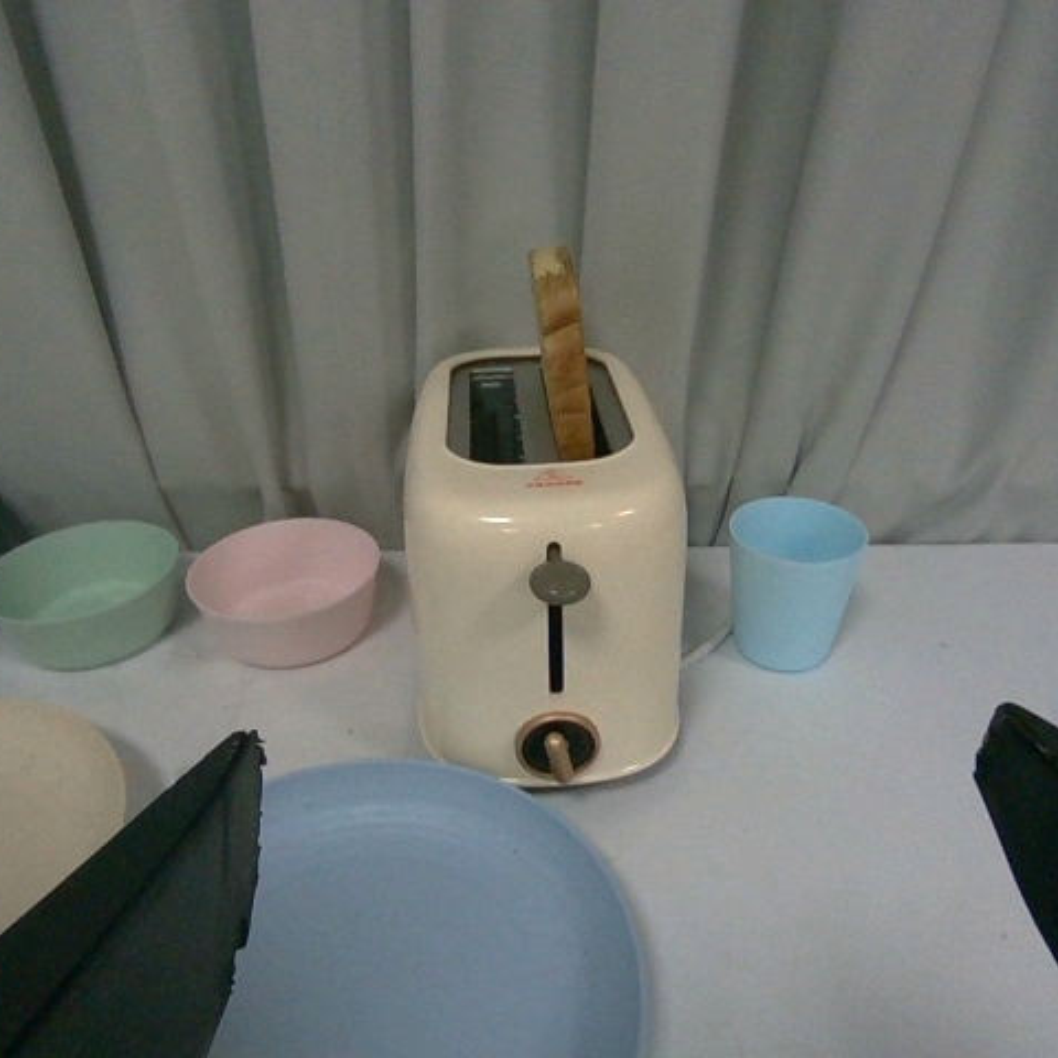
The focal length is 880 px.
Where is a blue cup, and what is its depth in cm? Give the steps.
Location: (801, 611)
Edge pixels: (799, 499), (799, 671)
Size in pixels = 671 - 499 = 172 px
Physical size ≈ 10.1 cm
Depth = focal length · physical size / size in pixels = 880 · 10.1 / 172 = 51.7 cm
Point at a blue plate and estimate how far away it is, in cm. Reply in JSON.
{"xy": [437, 920], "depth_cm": 37.0}
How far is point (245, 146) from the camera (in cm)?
47.7
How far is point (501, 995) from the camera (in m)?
0.339
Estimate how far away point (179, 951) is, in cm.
8.1
